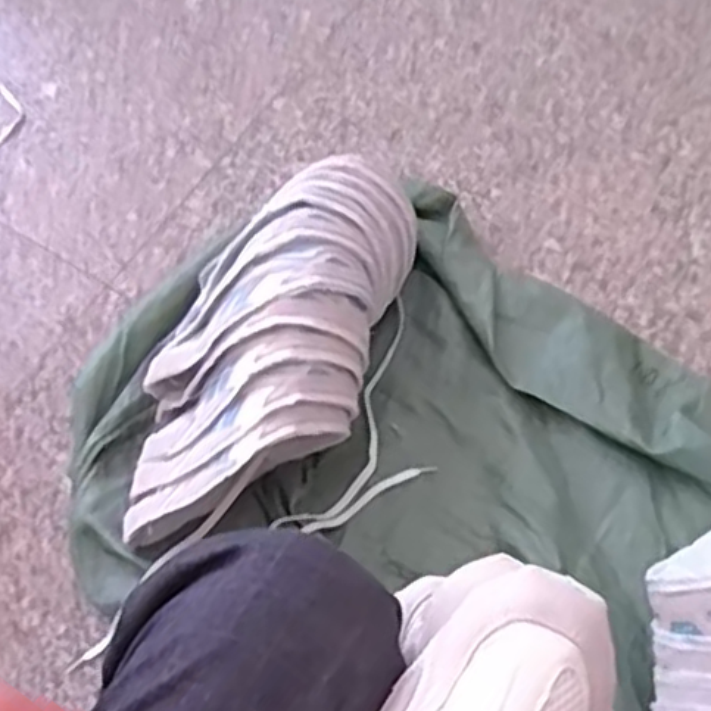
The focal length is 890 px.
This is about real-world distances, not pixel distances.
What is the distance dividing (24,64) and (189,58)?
0.202 meters

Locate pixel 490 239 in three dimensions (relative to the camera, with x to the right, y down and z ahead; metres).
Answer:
(0.147, -0.124, 1.007)

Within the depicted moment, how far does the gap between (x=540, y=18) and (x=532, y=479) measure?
61.0 cm

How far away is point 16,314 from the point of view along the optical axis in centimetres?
95.4

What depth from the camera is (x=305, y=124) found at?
108.6 cm

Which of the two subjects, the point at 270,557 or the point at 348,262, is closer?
the point at 270,557

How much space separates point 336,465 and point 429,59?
55.2cm

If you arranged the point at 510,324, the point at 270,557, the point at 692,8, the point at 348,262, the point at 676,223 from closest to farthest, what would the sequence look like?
the point at 270,557, the point at 348,262, the point at 510,324, the point at 676,223, the point at 692,8

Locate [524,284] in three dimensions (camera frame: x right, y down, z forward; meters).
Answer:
(0.171, -0.069, 0.929)

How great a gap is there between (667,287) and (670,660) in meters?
0.420

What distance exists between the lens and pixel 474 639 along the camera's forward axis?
13.51 inches

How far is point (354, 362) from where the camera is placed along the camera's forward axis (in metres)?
0.788

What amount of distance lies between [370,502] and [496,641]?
51.0 cm

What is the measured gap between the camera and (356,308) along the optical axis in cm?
79.7

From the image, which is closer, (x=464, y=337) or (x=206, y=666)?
(x=206, y=666)

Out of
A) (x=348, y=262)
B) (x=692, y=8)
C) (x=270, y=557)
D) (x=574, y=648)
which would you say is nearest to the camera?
(x=574, y=648)

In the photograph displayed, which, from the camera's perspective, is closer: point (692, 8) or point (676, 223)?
point (676, 223)

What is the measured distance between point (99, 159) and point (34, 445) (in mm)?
366

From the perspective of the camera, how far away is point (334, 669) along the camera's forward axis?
34.9 centimetres

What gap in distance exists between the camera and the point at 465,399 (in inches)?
35.29

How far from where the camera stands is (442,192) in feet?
3.274

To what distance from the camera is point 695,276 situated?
38.63 inches

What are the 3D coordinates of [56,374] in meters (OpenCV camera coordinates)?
(-0.311, 0.021, 0.921)
